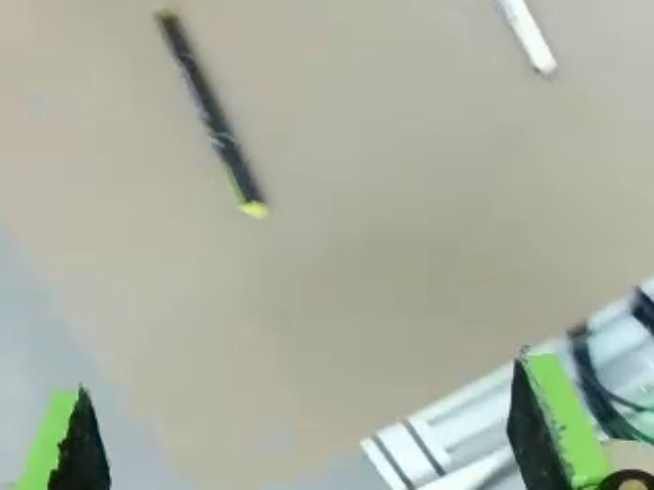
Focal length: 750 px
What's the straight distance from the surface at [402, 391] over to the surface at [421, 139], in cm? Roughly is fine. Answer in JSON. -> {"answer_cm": 15}
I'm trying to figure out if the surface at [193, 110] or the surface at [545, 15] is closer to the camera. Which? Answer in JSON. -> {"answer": "surface at [545, 15]"}
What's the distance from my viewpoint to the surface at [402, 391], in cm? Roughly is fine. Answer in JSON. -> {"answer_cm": 44}
